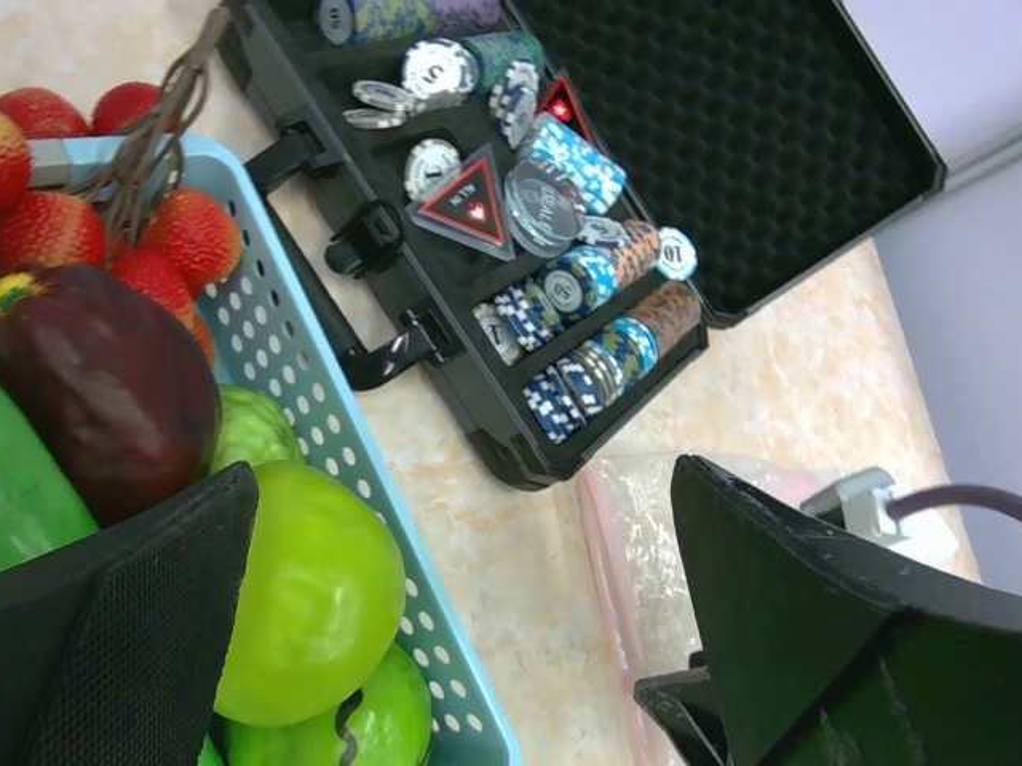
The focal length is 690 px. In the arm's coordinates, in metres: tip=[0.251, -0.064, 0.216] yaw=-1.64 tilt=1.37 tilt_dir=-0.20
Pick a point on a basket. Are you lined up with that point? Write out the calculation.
Basket: pixel (275, 359)
Where the gripper would land if lowered straight down: (326, 545)
Error right in the image ≈ -0.003 m
Error up in the image ≈ 0.097 m
Image right, in the arm's axes = (cos(yaw), sin(yaw)) = (cos(-1.64), sin(-1.64)) = (-0.069, -0.998)
Image up, in the arm's axes = (-sin(yaw), cos(yaw)) = (0.998, -0.069)
Move = error right × image right + error up × image up = -0.003 × (-0.069, -0.998) + 0.097 × (0.998, -0.069) = (0.097, -0.004) m
Target = tip + move = (0.251, -0.064) + (0.097, -0.004) = (0.348, -0.068) m
Length of the move = √(0.097² + (-0.004)²) = 0.097 m
Lined up (within 0.02 m)? 0.097 ≥ 0.02, so no
